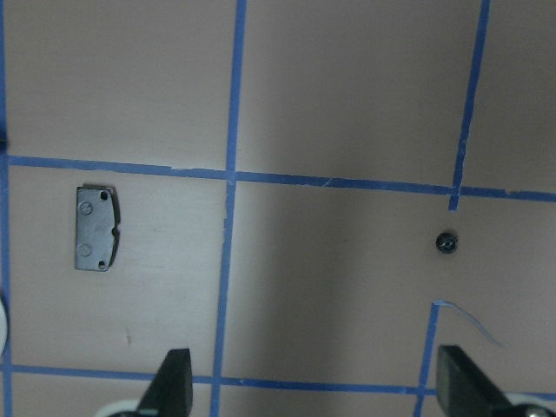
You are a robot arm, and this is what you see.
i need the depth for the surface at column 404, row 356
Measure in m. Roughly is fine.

0.47

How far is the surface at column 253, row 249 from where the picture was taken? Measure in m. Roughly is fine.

0.44

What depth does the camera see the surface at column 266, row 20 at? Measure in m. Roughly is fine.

0.40

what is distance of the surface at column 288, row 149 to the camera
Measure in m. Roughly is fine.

0.43

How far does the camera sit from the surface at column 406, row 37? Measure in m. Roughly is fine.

0.41

